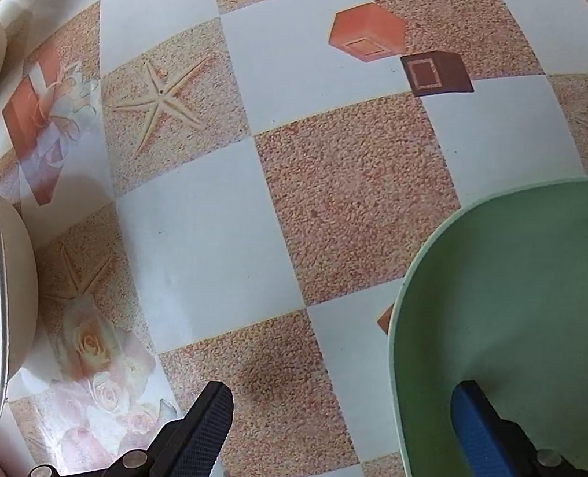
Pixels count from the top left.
does the camera sit more than 200 millimeters from the surface at (x=367, y=182)
no

What depth would a depth sensor at the camera report for the surface at (x=166, y=117)?
Close to 161 millimeters.

Is the surface at (x=514, y=474) nearer to the camera than the surface at (x=339, y=244), or the other way round?
The surface at (x=514, y=474) is closest.

How far is the surface at (x=45, y=390) from me, looking through this camera?
166 millimeters from the camera.

